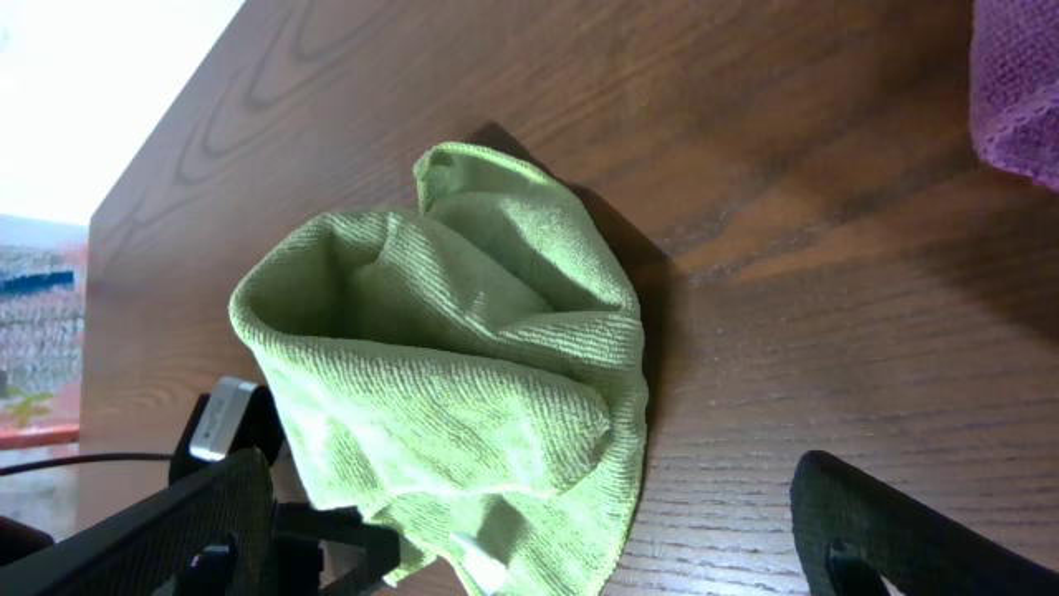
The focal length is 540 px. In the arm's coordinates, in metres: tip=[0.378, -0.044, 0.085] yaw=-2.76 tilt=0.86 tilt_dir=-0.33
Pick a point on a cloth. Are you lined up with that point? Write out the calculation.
Cloth: pixel (439, 328)
Going straight down, the gripper lands at: (733, 429)
Offset right in the image ~ -0.082 m
Offset up in the image ~ 0.032 m
Image right, in the arm's axes = (cos(yaw), sin(yaw)) = (cos(-2.76), sin(-2.76)) = (-0.928, -0.372)
Image up, in the arm's axes = (-sin(yaw), cos(yaw)) = (0.372, -0.928)
Move = offset right * image right + offset up * image up = -0.082 * (-0.928, -0.372) + 0.032 * (0.372, -0.928) = (0.088, 0.001) m
Target = tip + move = (0.378, -0.044) + (0.088, 0.001) = (0.466, -0.043) m
Distance to move = sqrt(0.088**2 + 0.001**2) = 0.088 m
Lined up (within 0.02 m)? 0.088 >= 0.02, so no
